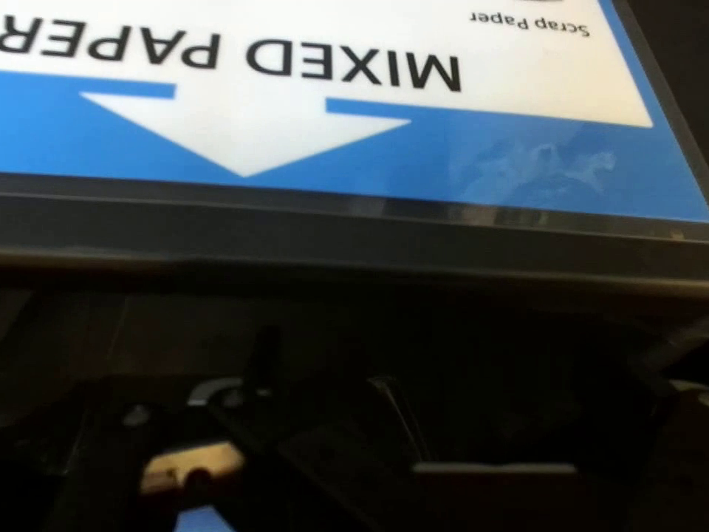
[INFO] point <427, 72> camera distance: 18.6 centimetres
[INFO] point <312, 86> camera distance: 17.4 centimetres
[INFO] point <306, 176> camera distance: 15.5 centimetres
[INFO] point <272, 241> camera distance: 14.3 centimetres
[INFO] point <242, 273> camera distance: 14.2 centimetres
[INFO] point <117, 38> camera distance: 17.1 centimetres
